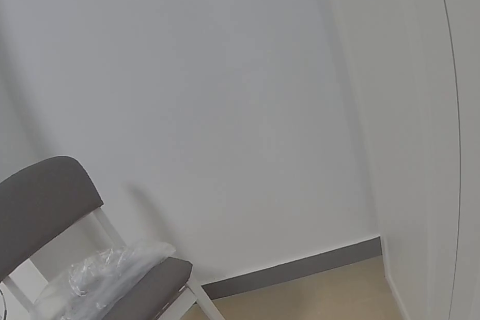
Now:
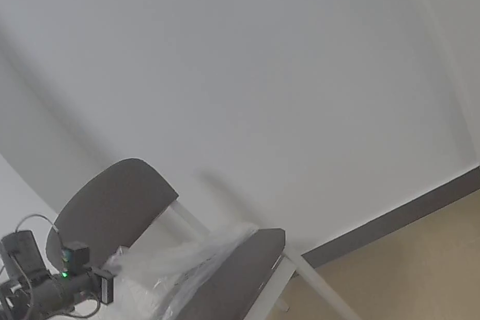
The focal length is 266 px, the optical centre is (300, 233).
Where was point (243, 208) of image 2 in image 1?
[164, 228]
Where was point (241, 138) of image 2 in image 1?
[175, 164]
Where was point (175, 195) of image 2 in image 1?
[100, 203]
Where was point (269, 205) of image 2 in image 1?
[187, 231]
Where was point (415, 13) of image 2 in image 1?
[358, 95]
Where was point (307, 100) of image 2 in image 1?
[243, 146]
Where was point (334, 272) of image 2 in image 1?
[233, 307]
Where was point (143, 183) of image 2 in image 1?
[73, 184]
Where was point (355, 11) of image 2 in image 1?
[306, 80]
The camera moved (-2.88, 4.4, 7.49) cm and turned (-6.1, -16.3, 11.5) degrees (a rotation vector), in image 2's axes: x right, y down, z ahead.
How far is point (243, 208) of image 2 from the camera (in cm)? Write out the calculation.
Match in image 1: (164, 228)
Lens distortion: too large to triangulate
Depth by eye ≈ 94.6 cm
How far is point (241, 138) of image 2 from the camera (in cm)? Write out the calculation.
Match in image 1: (175, 164)
Lens distortion: too large to triangulate
Depth by eye ≈ 78.8 cm
